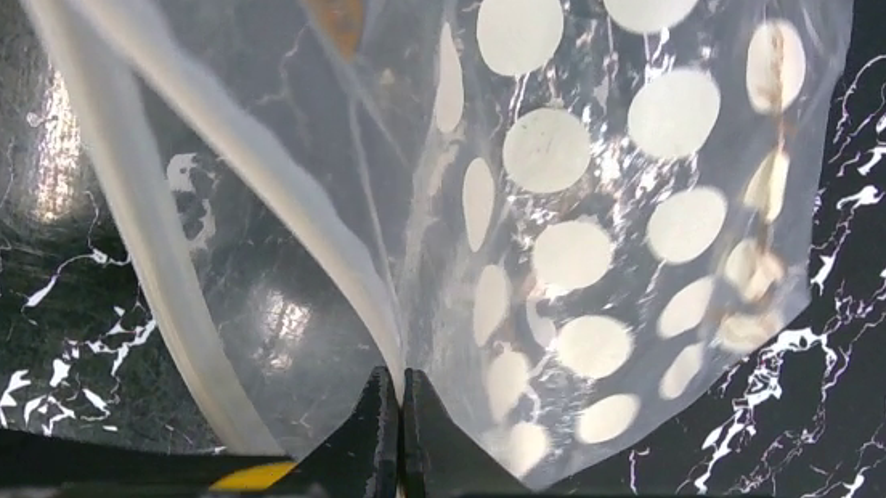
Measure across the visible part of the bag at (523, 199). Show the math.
Physical span ≈ 31.7 cm
Endpoints: (108, 199), (816, 199)
Apparent span = 816 − 108 = 708 px
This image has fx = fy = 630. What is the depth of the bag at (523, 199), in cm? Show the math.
Distance from the camera = focal length × physical span ÷ apparent span = 630 × 31.7 ÷ 708 = 28.2 cm
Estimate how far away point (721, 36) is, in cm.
24.5
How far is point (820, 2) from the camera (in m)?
0.254
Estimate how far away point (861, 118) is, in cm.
28.3
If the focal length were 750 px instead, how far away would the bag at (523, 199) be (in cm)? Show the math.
Distance from the camera = focal length × physical span ÷ apparent span = 750 × 31.7 ÷ 708 = 33.6 cm
